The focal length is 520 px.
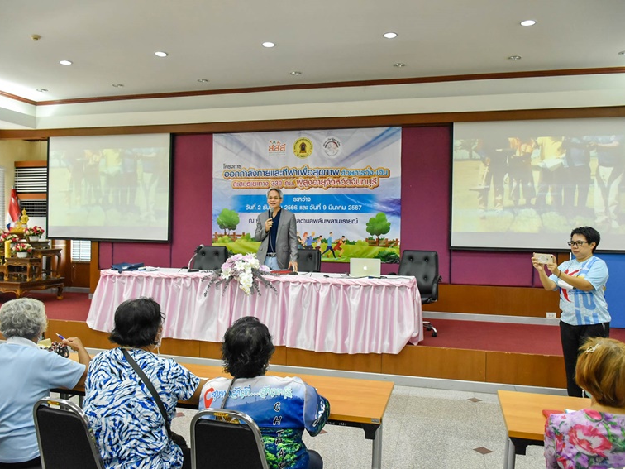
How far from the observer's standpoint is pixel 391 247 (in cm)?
683

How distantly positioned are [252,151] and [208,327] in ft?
10.4

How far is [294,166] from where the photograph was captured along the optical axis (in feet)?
23.4

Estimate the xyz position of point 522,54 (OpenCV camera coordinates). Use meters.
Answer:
(2.32, -1.99, 5.75)

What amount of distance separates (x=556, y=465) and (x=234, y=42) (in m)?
5.00

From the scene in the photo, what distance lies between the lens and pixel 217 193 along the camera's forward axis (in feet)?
24.4

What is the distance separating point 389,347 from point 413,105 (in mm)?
3443

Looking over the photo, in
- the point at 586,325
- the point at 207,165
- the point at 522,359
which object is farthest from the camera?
the point at 207,165

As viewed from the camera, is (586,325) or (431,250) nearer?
(586,325)

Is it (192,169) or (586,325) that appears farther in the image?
(192,169)

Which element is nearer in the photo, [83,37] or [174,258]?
[83,37]

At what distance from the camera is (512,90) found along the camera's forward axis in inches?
252

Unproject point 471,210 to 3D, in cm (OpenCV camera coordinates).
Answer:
(200, -30, 654)

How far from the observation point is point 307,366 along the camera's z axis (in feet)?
15.4

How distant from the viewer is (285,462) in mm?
1718

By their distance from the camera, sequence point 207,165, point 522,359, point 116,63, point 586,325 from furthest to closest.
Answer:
point 207,165 > point 116,63 > point 522,359 > point 586,325

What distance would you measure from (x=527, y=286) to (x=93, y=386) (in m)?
5.80

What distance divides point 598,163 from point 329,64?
339 cm

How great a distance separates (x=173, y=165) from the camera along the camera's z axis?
760cm

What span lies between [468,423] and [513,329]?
8.42ft

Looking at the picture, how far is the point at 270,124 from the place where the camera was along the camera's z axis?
23.3 feet

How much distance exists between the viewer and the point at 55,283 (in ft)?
24.8

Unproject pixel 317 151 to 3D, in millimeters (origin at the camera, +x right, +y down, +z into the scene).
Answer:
(72, -1129, 7047)
